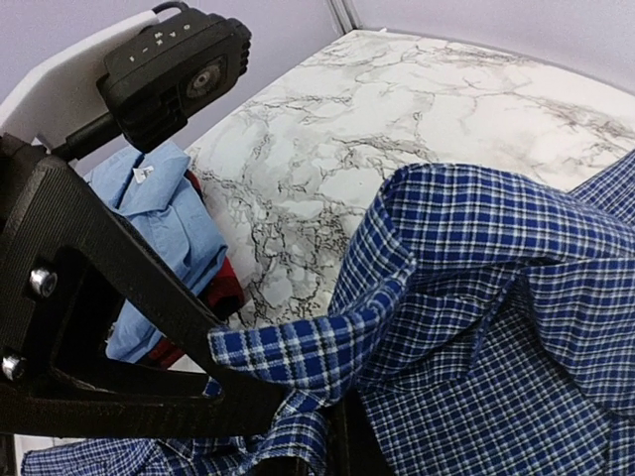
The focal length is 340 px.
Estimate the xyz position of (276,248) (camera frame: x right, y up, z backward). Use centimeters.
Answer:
(-2.5, -0.9, -25.3)

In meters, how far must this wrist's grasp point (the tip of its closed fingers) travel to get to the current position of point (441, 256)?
0.06

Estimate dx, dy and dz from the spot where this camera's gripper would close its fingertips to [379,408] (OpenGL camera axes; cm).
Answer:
(3.2, -3.1, -5.4)

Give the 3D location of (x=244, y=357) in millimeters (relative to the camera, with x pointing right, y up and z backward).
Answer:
(-15, -28, -75)

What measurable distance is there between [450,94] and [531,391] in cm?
26.2

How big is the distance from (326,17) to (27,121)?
1.795 feet

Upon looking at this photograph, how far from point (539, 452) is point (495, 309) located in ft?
0.22

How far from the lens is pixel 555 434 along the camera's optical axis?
101mm

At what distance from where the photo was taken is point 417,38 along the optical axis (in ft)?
1.25

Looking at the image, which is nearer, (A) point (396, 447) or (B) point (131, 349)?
(A) point (396, 447)

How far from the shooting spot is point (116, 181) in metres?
0.30

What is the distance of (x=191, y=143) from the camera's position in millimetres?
459

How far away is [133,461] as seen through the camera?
17.1 cm

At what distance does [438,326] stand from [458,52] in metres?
0.33

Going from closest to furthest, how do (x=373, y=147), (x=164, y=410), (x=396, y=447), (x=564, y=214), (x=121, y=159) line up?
(x=164, y=410)
(x=564, y=214)
(x=396, y=447)
(x=373, y=147)
(x=121, y=159)

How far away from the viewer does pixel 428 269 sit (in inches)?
4.40

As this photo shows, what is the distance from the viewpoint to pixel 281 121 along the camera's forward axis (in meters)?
0.37

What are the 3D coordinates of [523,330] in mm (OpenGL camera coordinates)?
(104, -46, -139)

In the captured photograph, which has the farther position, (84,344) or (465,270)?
(465,270)

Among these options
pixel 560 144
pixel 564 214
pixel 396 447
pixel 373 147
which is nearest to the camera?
pixel 564 214

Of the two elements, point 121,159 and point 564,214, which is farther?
point 121,159

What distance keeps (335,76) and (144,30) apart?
337mm

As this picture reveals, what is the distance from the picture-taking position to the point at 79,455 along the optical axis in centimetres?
18.1

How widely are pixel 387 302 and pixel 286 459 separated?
0.05m

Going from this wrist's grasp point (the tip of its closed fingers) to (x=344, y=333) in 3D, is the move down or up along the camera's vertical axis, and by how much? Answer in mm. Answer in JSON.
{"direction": "up", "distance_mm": 29}

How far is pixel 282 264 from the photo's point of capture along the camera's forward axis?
241 millimetres

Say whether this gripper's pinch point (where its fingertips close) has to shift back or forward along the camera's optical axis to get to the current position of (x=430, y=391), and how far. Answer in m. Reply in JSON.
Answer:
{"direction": "forward", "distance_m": 0.048}
